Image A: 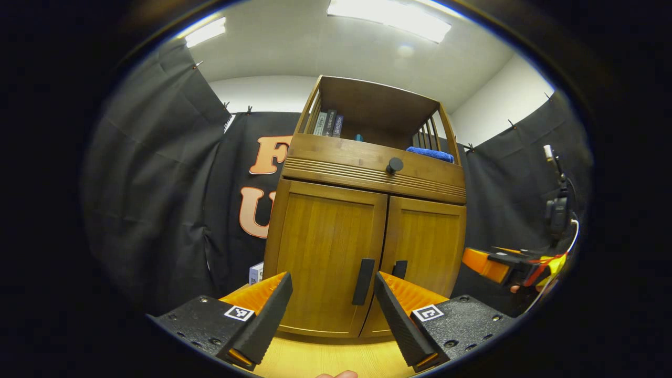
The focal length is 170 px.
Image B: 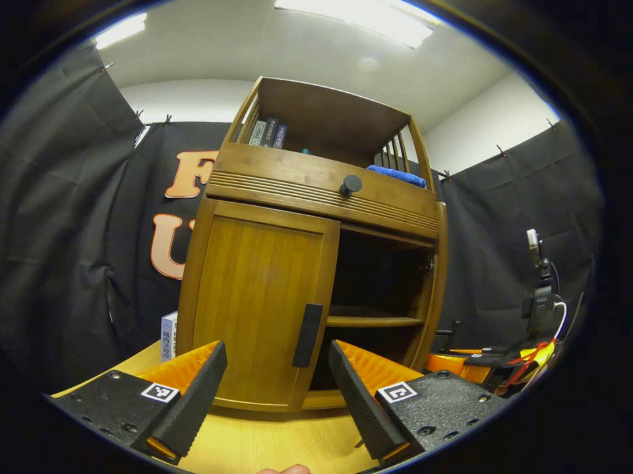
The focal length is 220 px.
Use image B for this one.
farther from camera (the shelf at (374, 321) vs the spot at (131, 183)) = the spot at (131, 183)
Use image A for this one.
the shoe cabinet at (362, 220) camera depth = 368 millimeters
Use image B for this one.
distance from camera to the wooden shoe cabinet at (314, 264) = 362 millimeters
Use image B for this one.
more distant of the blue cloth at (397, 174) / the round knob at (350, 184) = the blue cloth
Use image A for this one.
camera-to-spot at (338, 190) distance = 381 millimeters
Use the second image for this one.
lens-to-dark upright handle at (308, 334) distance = 316 millimeters
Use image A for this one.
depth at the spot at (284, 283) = 116 millimeters
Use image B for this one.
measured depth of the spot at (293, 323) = 332 millimeters
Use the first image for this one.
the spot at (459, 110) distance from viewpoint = 1450 millimeters
